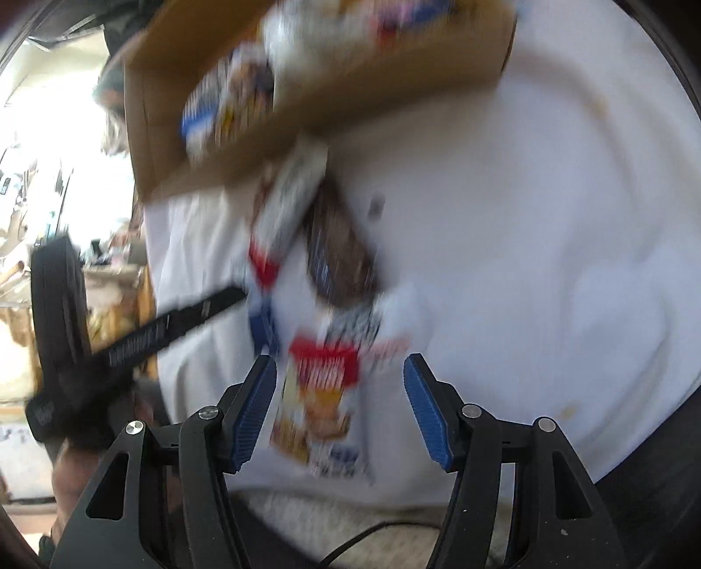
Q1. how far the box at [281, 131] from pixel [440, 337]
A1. 14.9 centimetres

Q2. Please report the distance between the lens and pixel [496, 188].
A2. 11.5 centimetres

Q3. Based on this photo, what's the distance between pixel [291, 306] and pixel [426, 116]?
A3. 15.4 centimetres

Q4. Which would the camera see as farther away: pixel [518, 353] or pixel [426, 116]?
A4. Pixel [426, 116]

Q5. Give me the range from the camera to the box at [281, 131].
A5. 14.1 centimetres

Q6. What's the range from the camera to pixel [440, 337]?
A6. 13.1 centimetres

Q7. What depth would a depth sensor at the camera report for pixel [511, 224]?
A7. 11.1 centimetres

